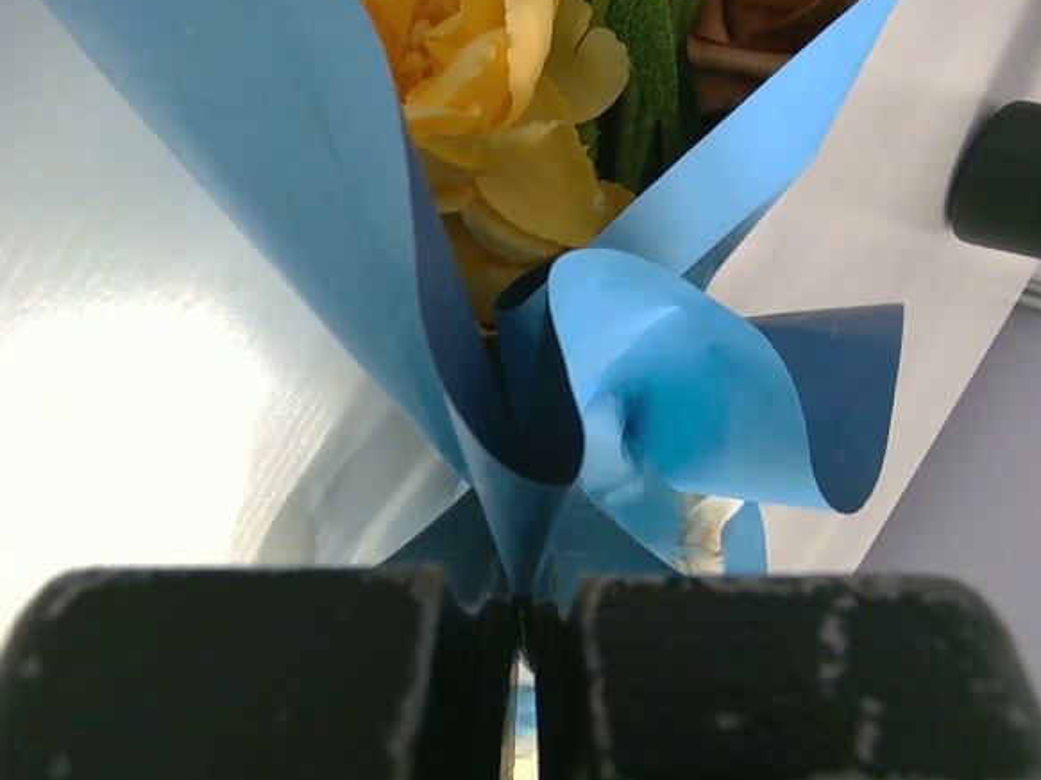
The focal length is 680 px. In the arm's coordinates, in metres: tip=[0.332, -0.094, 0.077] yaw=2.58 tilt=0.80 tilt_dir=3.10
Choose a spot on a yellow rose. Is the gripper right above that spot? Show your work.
Yellow rose: pixel (478, 79)
Spot straight below the gripper: (386, 346)
Error right in the picture ≈ 0.001 m
Error up in the picture ≈ 0.073 m
Picture right, in the arm's axes = (cos(yaw), sin(yaw)) = (cos(2.58), sin(2.58)) = (-0.846, 0.533)
Picture up, in the arm's axes = (-sin(yaw), cos(yaw)) = (-0.533, -0.846)
Move = error right × picture right + error up × picture up = 0.001 × (-0.846, 0.533) + 0.073 × (-0.533, -0.846) = (-0.040, -0.061) m
Target = tip + move = (0.332, -0.094) + (-0.040, -0.061) = (0.292, -0.155) m
Distance to move = √((-0.040)² + (-0.061)²) = 0.073 m
Lined up (within 0.02 m)? 0.073 ≥ 0.02, so no
